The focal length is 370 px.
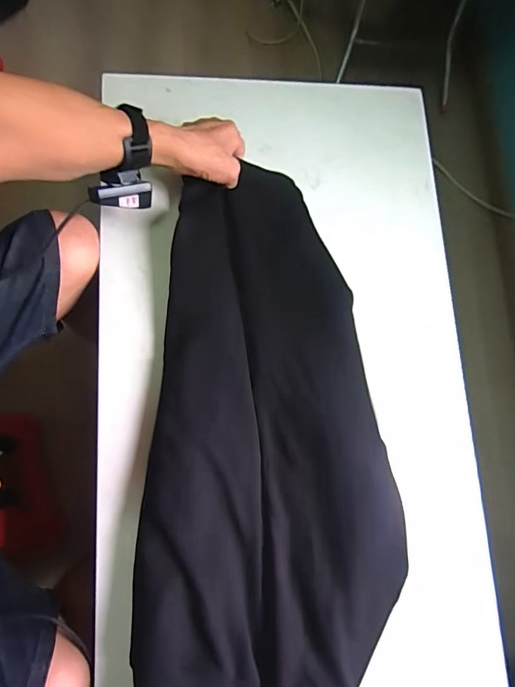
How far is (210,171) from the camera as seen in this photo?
1.676 feet

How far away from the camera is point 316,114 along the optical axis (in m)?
0.654

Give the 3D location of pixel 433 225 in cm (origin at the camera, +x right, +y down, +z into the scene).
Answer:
(25.3, -16.0, 64.5)

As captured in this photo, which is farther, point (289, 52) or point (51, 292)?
point (289, 52)

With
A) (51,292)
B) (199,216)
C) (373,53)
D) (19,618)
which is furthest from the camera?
(373,53)

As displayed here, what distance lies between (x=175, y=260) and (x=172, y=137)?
0.131 m

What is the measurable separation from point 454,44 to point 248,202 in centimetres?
106.4

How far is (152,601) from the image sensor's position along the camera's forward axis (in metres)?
0.357

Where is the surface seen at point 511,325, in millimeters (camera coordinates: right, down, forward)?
(789, -22, 1342)

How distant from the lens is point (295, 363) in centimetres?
47.3

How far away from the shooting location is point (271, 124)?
632mm

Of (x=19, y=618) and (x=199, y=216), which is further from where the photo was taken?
(x=199, y=216)

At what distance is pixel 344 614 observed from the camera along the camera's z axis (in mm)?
392

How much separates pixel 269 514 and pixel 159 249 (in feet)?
1.218

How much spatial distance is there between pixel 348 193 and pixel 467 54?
2.999ft

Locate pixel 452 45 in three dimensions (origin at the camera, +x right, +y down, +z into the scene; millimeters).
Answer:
(503, -770, 1267)

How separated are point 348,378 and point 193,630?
0.335m

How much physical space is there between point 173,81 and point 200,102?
4.7cm

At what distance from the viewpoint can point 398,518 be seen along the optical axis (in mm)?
432

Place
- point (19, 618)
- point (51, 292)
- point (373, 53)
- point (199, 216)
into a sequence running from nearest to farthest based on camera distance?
point (19, 618)
point (51, 292)
point (199, 216)
point (373, 53)

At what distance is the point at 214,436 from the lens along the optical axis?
408 millimetres

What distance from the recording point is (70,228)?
472 mm
